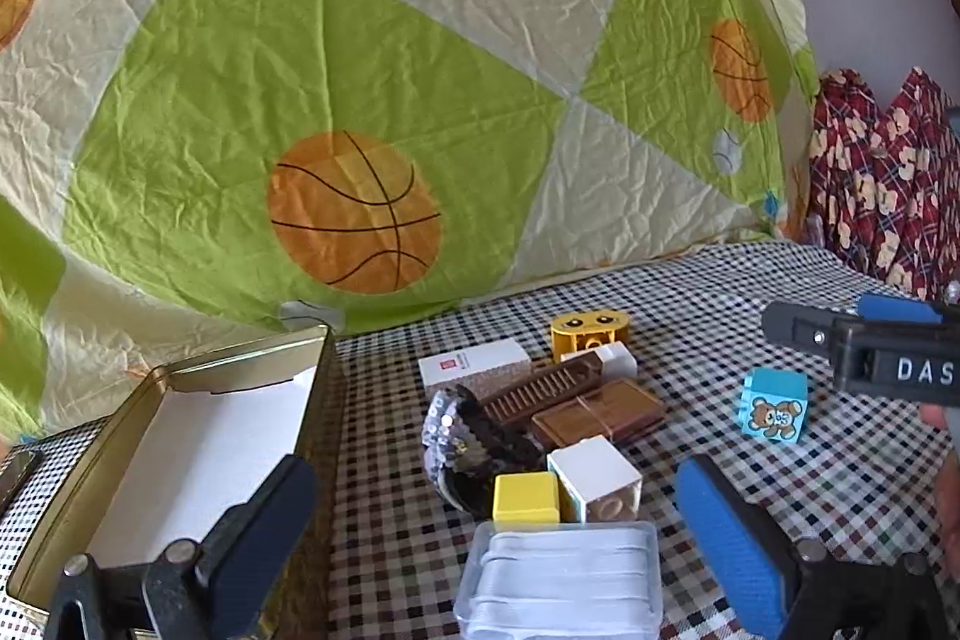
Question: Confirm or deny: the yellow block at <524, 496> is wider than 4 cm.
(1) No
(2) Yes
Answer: (1) No

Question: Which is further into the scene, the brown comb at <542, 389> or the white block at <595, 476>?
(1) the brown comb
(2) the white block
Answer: (1) the brown comb

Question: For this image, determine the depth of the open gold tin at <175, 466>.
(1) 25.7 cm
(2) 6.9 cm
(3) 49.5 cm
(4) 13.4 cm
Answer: (1) 25.7 cm

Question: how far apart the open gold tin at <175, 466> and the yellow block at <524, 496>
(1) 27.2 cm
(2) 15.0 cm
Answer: (1) 27.2 cm

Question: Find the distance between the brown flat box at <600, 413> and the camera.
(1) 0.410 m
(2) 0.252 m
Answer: (2) 0.252 m

